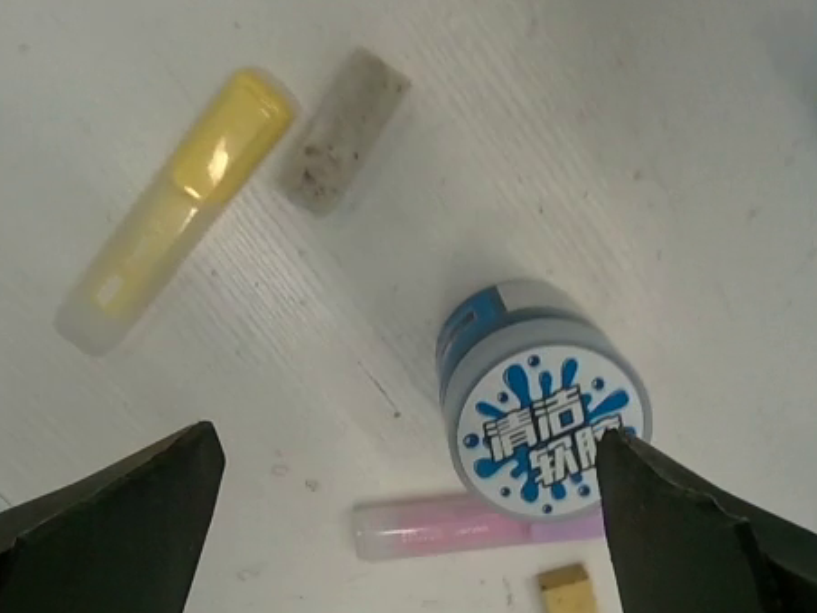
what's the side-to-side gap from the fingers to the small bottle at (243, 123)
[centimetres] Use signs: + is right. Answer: -5.7
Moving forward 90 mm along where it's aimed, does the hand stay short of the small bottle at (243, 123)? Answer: yep
